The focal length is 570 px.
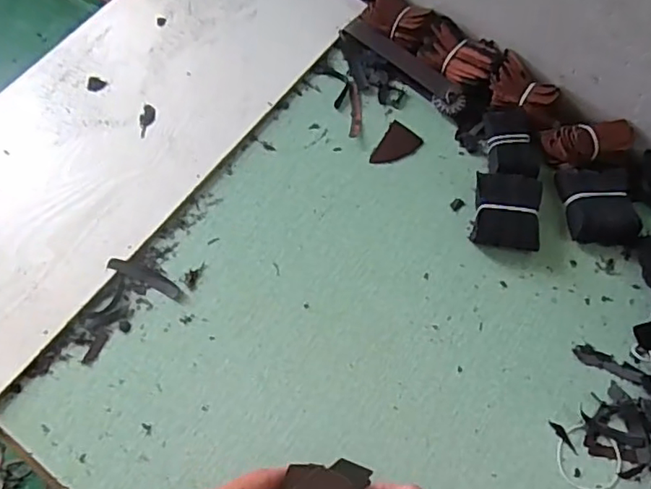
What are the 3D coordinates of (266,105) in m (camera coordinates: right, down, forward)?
(-0.058, -0.140, 0.583)

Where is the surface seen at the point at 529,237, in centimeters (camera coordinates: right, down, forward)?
(18.5, -0.6, 49.7)

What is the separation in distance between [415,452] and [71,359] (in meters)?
0.298

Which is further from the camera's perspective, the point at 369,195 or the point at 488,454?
the point at 369,195

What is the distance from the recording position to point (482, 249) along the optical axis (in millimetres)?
512

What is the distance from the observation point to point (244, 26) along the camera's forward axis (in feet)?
2.033

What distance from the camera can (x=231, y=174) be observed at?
1.829 feet

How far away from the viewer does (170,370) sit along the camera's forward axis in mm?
491

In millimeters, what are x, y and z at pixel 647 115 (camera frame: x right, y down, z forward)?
(297, -119, 496)

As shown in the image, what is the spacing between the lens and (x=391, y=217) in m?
0.531

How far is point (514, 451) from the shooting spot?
17.58 inches

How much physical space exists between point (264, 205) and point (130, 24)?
256 millimetres

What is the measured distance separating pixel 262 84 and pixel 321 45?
0.254 ft

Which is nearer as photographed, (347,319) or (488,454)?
(488,454)

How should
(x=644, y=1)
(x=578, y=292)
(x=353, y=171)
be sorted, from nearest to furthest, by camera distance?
(x=644, y=1), (x=578, y=292), (x=353, y=171)

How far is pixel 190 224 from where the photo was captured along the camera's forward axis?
1.770ft

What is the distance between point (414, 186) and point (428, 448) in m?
0.239

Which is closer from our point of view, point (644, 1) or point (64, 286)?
point (644, 1)

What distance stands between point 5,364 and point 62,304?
6.3 centimetres

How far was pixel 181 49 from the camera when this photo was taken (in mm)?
608

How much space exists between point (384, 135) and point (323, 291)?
17.3cm

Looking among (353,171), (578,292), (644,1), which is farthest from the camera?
(353,171)

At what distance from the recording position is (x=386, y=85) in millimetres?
583
